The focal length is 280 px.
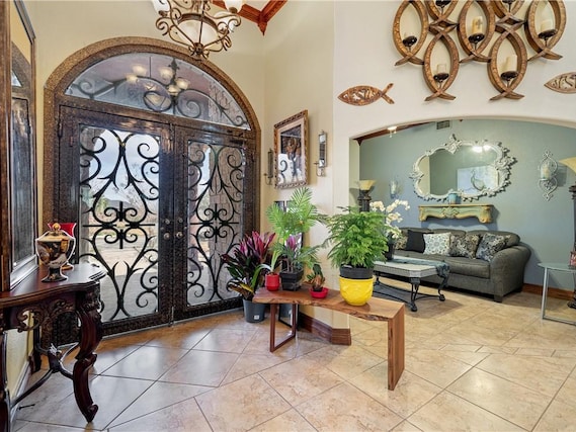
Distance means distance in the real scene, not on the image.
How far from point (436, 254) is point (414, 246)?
52 cm

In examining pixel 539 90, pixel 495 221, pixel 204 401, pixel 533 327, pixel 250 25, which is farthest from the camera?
pixel 495 221

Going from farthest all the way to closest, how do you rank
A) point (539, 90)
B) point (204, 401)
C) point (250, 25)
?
point (250, 25) → point (539, 90) → point (204, 401)

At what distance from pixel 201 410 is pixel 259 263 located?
1.54m

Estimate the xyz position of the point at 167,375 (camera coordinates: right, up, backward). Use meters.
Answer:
(-0.93, -1.24, -2.18)

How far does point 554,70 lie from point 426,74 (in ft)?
3.43

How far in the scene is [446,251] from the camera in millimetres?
4767

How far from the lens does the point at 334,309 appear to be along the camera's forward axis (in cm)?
217

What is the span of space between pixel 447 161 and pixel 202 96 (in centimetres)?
474

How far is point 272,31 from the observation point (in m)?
3.62

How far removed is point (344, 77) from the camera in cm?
271

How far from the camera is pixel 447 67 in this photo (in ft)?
8.10

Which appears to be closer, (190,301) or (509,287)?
(190,301)

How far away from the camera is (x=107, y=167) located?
2823mm

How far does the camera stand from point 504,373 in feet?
6.92

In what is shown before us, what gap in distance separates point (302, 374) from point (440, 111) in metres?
2.57

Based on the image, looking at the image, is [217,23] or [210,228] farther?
[210,228]

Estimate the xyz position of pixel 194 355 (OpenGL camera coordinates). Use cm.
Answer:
(-82, -124, -249)

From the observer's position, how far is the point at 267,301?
93.3 inches

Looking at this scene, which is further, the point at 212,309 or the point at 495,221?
the point at 495,221

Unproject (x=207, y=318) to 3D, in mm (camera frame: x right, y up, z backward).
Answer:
(-962, -1222, -3351)

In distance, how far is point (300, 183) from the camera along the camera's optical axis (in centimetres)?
310

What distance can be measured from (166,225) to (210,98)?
5.33 ft
